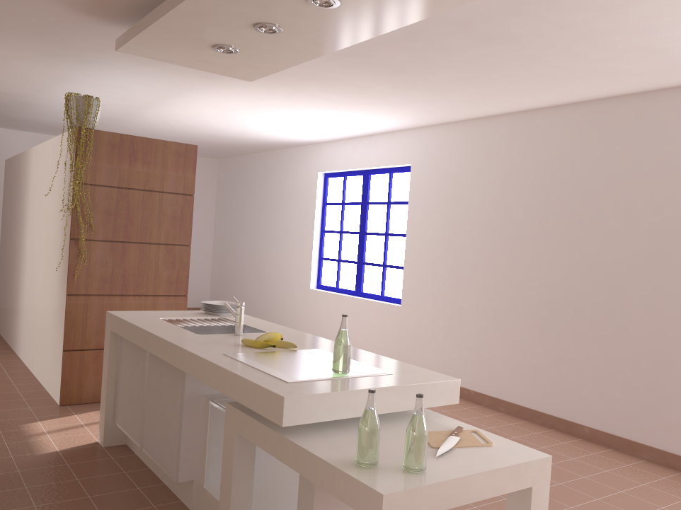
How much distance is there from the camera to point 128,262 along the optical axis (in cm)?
474

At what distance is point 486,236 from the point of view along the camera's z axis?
5.43 meters

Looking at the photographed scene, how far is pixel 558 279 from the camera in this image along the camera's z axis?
4817 mm

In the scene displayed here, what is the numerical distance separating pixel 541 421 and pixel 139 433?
10.0 feet

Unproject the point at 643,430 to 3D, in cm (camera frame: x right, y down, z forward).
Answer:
(205, 119, 422)

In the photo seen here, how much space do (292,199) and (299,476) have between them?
6.15 meters

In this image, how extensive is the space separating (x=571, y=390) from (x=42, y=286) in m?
4.30

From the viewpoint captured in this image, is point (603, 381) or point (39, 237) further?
point (39, 237)

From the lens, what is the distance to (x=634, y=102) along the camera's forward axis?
4370 millimetres

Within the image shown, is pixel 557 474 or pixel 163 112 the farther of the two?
pixel 163 112

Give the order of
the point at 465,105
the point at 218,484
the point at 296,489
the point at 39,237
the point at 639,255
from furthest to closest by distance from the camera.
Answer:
the point at 39,237 > the point at 465,105 > the point at 639,255 > the point at 218,484 > the point at 296,489

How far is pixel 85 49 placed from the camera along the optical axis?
4.29 m

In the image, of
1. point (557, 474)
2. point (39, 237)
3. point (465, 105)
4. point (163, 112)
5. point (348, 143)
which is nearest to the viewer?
point (557, 474)

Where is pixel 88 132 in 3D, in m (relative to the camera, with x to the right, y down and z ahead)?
(-1.79, -0.87, 4.48)

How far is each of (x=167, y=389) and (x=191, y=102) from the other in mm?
3453

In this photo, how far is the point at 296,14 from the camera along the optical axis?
2917mm

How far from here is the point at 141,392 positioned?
337 cm

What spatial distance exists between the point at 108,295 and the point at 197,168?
18.2 ft

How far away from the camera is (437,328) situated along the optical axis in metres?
5.88

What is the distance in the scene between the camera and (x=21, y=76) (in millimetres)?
5247

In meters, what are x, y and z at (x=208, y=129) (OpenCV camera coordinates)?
(-1.51, -1.45, 7.22)

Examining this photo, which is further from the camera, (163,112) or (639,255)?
(163,112)

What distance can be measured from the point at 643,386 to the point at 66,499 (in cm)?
358
